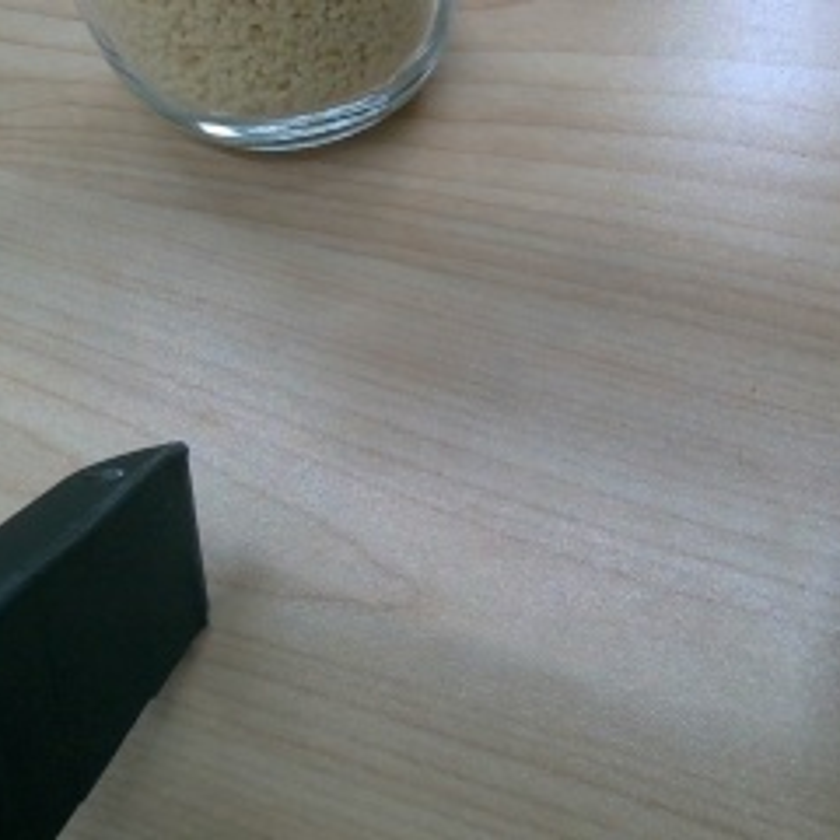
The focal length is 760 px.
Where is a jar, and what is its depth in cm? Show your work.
Position in the image: (274, 75)
Opposite edges: (120, 75), (428, 75)
Size in pixels = 428 − 120 = 308 px
Physical size ≈ 4.7 cm
Distance from the camera = focal length × physical size ÷ size in pixels = 760 × 4.7 ÷ 308 = 11.6 cm
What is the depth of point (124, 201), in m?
0.13
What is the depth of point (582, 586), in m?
0.10
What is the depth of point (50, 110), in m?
0.14
